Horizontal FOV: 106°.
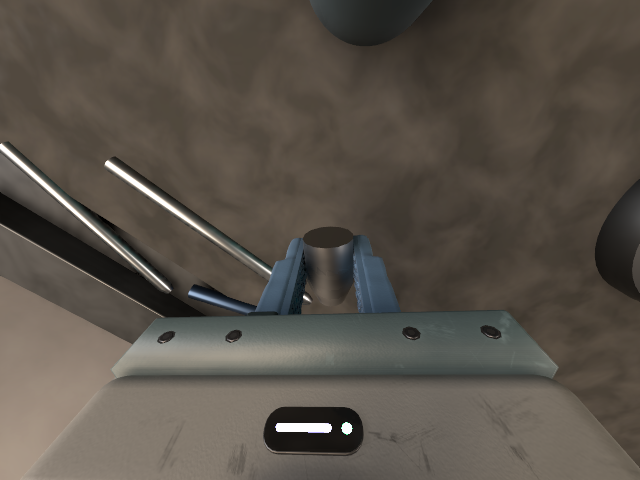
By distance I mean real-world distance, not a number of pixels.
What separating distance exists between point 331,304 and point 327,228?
48 millimetres

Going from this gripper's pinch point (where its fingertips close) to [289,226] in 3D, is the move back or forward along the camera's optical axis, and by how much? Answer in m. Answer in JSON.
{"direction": "forward", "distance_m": 0.069}

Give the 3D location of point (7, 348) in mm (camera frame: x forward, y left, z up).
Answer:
(1135, 1461, -507)

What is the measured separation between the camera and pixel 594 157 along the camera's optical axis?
19.1 cm

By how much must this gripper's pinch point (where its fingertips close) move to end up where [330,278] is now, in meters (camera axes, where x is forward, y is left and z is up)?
(-0.025, 0.001, -0.015)

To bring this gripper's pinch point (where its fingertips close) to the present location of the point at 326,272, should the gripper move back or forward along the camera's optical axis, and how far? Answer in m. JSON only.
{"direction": "back", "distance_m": 0.027}

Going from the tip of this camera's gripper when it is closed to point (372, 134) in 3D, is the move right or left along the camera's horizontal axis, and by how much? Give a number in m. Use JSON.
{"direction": "right", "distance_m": 0.035}

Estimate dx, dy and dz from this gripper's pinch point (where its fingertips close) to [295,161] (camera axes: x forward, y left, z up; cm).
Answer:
(4.2, 2.7, 7.3)

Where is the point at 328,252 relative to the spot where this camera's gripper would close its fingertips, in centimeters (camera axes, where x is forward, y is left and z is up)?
(-3.3, 0.2, 0.0)

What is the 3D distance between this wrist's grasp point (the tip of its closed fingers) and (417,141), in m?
0.12

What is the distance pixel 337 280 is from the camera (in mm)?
139

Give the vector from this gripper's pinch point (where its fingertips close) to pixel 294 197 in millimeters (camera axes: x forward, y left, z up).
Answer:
(56, 30, 45)

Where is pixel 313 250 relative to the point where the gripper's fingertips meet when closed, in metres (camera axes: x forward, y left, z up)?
(-0.031, 0.010, 0.001)

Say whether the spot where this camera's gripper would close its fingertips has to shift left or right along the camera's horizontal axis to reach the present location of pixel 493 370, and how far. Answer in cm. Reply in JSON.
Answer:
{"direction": "right", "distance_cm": 3.4}

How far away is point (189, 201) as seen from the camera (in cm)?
22.7

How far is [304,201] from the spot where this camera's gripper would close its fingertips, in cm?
7.3

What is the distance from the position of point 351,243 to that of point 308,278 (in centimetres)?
3.5

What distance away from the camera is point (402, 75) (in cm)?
17.5

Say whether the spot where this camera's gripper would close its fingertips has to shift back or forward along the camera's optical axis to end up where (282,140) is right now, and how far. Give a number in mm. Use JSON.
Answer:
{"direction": "forward", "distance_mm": 35}

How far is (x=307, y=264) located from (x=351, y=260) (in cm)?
2.6
